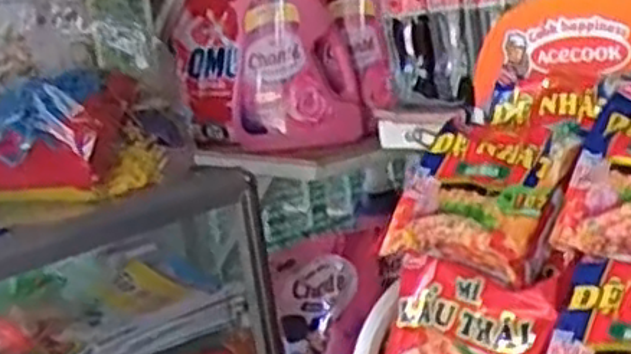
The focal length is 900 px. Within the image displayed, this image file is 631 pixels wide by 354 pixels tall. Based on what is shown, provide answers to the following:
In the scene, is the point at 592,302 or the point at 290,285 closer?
the point at 592,302

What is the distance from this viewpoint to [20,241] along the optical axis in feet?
3.923

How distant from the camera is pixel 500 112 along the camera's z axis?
665 millimetres

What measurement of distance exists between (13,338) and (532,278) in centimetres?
87.0

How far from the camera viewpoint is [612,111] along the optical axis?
0.564 metres

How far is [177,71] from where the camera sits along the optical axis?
173.3 cm

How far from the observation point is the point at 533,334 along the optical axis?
0.535 metres

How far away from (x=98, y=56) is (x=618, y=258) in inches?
40.74

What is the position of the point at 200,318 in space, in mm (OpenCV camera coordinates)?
(-166, 206, 1320)

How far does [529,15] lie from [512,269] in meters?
0.226

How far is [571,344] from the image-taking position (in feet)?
1.670

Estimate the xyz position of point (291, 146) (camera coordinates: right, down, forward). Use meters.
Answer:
(-0.042, -0.055, 1.612)

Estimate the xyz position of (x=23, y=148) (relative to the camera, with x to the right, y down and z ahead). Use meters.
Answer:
(-0.416, -0.040, 1.311)

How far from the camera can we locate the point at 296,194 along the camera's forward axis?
8.324 ft

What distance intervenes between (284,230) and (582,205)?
6.610ft

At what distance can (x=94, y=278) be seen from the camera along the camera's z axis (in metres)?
1.373

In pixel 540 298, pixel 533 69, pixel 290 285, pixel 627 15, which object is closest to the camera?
pixel 540 298

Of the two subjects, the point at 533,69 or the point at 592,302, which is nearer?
the point at 592,302

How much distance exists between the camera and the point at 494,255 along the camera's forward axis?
558 mm

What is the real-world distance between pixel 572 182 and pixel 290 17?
3.659 feet

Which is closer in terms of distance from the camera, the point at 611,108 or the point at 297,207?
the point at 611,108

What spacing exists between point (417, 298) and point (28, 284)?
0.800 m

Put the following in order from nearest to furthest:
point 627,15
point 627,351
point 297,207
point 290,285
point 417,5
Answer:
point 627,351 → point 627,15 → point 417,5 → point 290,285 → point 297,207
